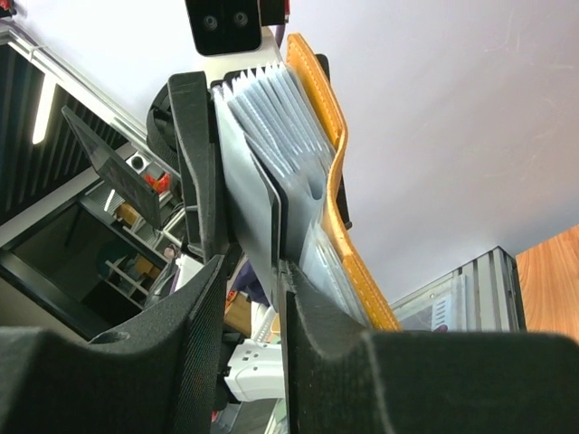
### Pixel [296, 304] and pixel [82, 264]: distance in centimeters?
478.5 centimeters

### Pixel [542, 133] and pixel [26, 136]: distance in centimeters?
370.2 centimeters

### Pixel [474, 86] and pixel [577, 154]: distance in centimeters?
16.2 centimeters

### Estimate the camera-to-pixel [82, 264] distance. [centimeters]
424.5 centimeters

